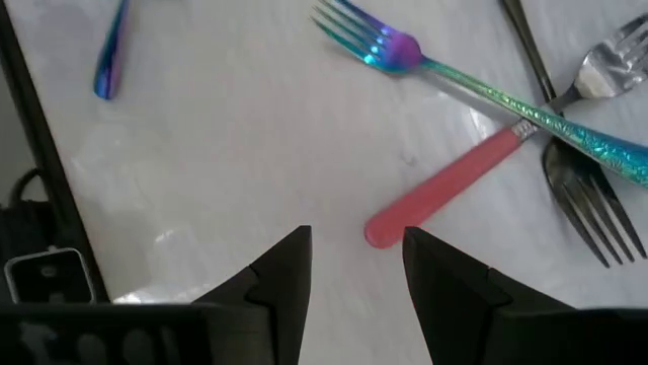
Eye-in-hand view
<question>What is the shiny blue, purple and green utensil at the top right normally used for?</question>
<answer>Eating food</answer>
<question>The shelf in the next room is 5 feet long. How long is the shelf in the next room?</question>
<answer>The shelf in the next room is 5 feet long.</answer>
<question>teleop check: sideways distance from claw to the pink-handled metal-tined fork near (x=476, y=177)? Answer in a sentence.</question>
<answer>The left/right displacement of the pink-handled metal-tined fork near (x=476, y=177) relative to the tool tip is 7.1 cm to the right.</answer>
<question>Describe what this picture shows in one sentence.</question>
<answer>Several forks, including an iridescent one and one with a pinkish-red handle, lie crossed on a pale surface in front of black gripper fingers.</answer>
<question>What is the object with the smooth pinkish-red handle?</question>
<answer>It is a fork.</answer>
